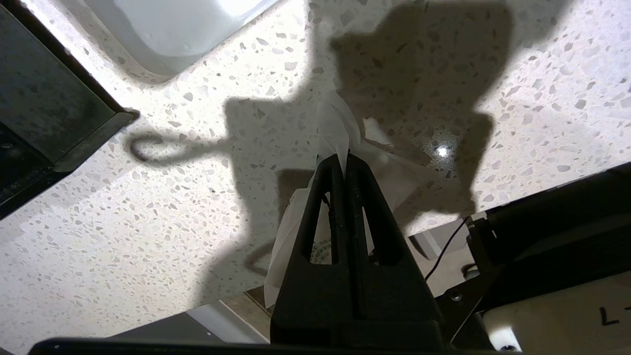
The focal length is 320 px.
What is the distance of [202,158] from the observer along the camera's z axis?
0.158m

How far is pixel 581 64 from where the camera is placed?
116mm

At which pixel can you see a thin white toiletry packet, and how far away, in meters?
(333,124), 0.134 meters

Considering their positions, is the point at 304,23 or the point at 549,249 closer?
the point at 304,23

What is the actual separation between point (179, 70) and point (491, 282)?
0.911 ft

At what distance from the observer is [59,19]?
0.420ft

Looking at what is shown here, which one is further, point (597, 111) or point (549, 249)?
point (549, 249)

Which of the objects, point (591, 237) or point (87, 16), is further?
point (591, 237)

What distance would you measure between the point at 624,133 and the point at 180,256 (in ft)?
0.764

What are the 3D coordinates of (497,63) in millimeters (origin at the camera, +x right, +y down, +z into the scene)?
(69, -44, 119)

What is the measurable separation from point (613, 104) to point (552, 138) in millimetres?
22

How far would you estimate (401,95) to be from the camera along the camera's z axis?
0.130m

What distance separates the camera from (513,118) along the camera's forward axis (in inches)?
5.08

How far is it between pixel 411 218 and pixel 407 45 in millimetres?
85

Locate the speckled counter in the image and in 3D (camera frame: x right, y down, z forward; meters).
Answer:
[148, 222], at (-0.098, 0.025, 0.187)

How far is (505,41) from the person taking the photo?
11.5 cm

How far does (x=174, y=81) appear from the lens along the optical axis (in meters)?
0.137

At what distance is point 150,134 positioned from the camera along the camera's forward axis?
6.03 inches

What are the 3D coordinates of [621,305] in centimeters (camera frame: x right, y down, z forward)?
(19.4, 8.0, 19.9)
